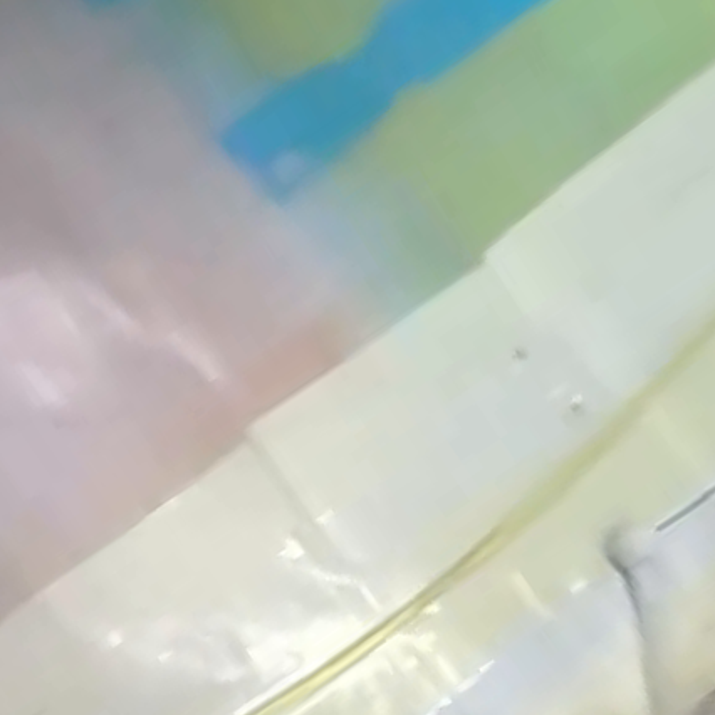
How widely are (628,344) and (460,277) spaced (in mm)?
54

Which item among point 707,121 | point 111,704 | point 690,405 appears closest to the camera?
point 111,704

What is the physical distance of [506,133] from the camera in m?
0.367

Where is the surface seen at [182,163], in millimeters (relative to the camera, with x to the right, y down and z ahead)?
(-53, -58, 363)

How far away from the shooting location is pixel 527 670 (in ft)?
1.005

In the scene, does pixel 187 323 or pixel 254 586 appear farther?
pixel 187 323

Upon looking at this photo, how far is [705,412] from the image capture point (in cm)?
32.9

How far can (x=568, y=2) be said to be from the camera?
1.247 feet

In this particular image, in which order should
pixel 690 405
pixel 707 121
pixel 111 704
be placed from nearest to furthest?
1. pixel 111 704
2. pixel 690 405
3. pixel 707 121

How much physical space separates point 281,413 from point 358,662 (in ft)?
0.246

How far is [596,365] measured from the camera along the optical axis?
1.112 ft

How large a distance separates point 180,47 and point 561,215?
135 mm

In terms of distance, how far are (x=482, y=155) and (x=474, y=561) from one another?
0.423 feet

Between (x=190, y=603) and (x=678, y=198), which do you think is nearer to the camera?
(x=190, y=603)

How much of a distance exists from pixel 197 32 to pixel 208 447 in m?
0.147

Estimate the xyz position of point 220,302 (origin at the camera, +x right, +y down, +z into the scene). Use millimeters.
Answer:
(-41, -15, 349)

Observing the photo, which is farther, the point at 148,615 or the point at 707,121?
the point at 707,121

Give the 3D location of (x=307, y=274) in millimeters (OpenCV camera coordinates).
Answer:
(-15, -24, 351)

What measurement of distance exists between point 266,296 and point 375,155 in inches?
2.26

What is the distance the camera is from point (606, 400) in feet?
1.097

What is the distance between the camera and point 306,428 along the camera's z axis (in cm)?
33.1

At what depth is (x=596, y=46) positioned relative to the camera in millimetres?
376

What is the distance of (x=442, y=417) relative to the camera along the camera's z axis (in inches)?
13.19
